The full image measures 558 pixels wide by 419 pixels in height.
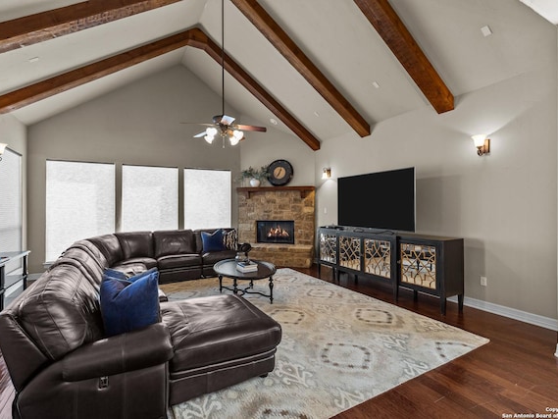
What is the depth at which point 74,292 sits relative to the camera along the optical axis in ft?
6.43

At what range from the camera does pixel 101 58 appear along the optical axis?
14.8 feet

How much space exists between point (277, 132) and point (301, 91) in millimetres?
1767

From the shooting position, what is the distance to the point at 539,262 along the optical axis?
346 cm

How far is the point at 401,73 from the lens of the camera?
4.25 metres

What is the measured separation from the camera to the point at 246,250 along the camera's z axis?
4835 millimetres

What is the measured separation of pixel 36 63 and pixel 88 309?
136 inches

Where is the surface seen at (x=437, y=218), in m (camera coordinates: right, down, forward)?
(2.31, 0.13, 4.50)

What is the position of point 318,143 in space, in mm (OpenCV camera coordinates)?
(879, -1478, 6892)

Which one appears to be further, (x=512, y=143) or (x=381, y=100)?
(x=381, y=100)

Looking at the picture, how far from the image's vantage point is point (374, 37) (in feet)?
12.9

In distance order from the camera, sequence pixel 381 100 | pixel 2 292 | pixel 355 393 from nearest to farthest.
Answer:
pixel 355 393 < pixel 2 292 < pixel 381 100

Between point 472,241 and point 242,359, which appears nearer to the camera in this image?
point 242,359

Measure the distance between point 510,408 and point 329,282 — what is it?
3.32m

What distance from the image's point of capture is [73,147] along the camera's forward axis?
18.8ft

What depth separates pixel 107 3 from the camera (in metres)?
3.22

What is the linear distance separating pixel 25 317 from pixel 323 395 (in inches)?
75.1

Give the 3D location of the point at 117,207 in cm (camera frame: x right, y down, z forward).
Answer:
(-325, -4, 607)

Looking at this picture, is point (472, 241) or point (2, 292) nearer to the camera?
point (2, 292)

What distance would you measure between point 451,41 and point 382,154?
206 cm

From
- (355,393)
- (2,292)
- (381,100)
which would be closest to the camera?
(355,393)

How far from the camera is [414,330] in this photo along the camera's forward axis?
130 inches

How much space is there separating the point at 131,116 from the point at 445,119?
5.74 meters
